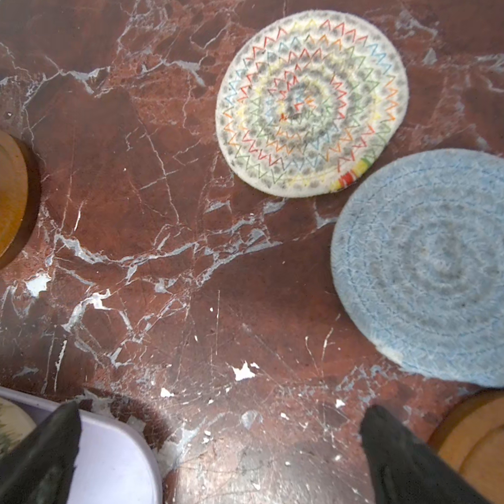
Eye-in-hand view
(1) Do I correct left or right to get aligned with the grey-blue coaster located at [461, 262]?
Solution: Right.
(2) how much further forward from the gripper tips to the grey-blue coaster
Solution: Approximately 7.0 centimeters.
